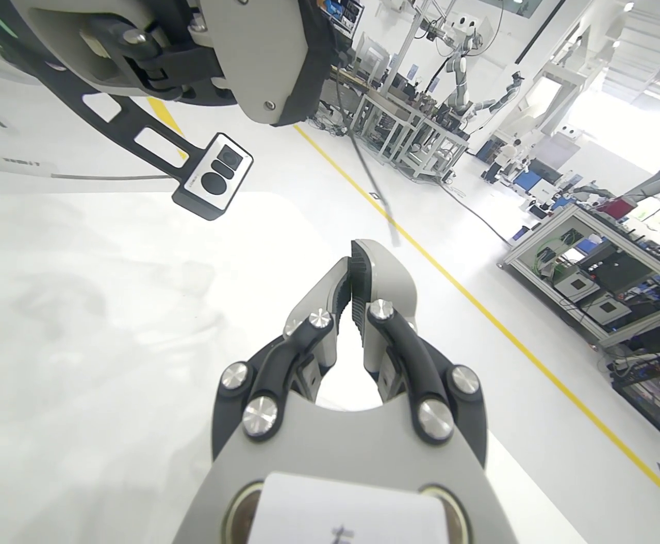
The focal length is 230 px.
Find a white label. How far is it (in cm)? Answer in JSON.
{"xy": [299, 509], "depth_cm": 4.4}
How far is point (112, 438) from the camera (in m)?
0.184
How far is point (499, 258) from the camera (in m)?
3.012
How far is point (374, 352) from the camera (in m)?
0.086
